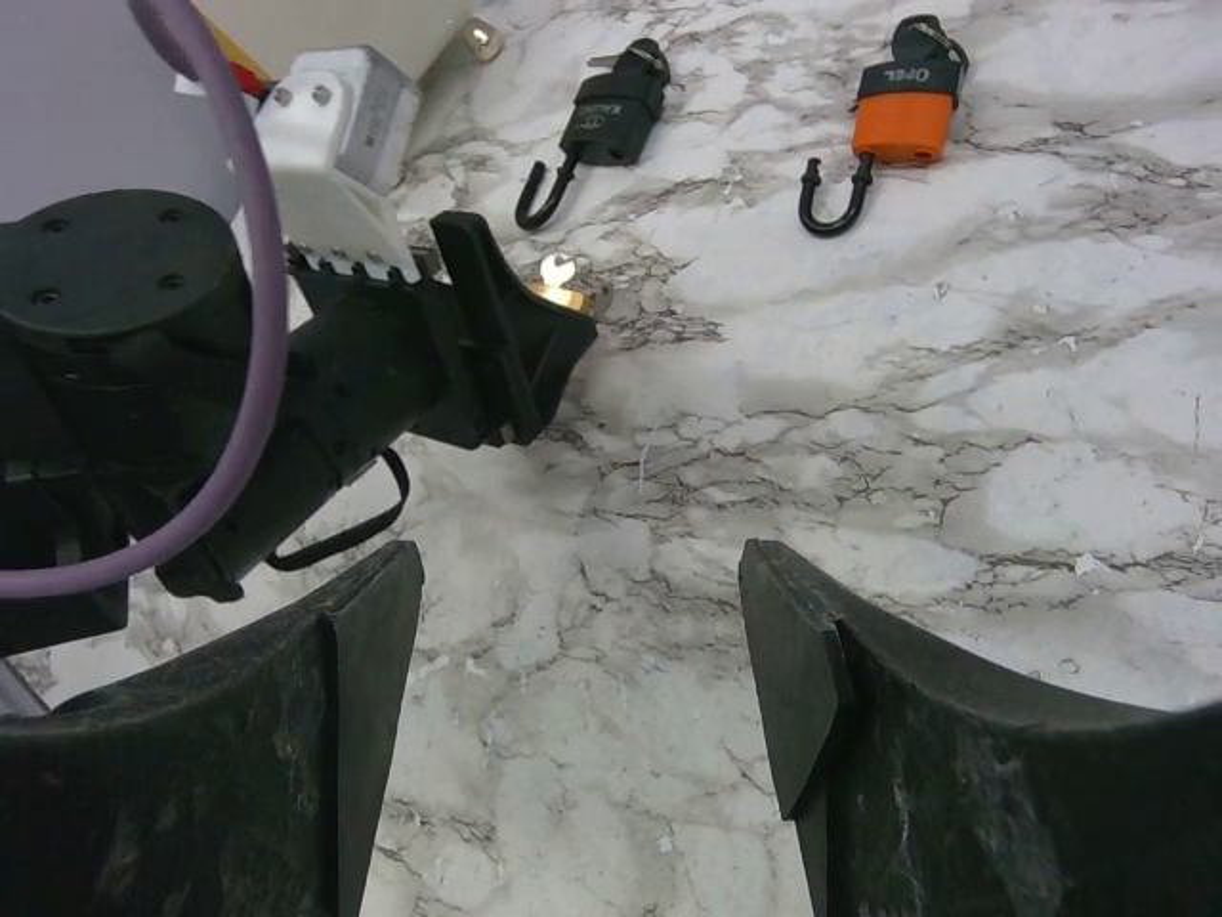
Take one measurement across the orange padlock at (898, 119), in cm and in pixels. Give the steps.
Real size ≈ 10.9 cm
Opposite edges: (826, 236), (950, 38)
Apparent size = √((950 − 826)² + (236 − 38)²) = 234 px
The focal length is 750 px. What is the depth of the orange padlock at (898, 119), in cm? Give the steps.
Distance from the camera = focal length × real size ÷ apparent size = 750 × 10.9 ÷ 234 = 34.9 cm
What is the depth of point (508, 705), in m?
0.36
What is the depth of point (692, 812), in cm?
30.4
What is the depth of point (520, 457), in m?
0.42
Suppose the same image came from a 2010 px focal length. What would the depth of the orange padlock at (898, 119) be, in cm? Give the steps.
Distance from the camera = focal length × real size ÷ apparent size = 2010 × 10.9 ÷ 234 = 93.6 cm
